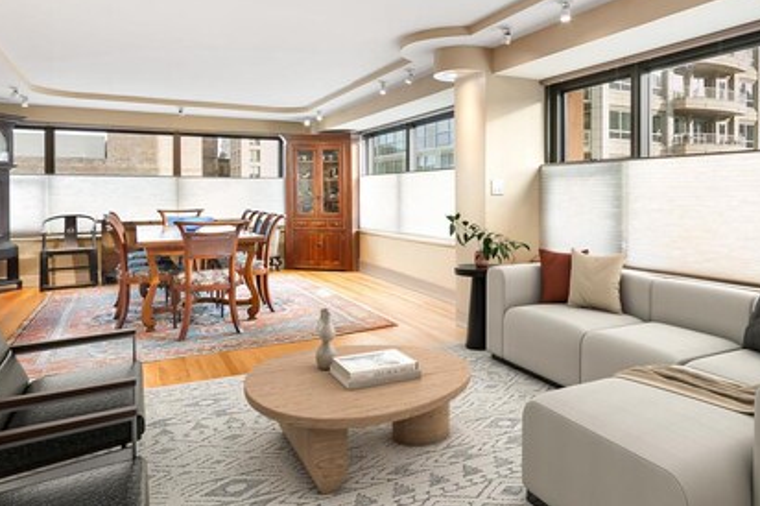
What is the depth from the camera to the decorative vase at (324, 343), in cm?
286.3
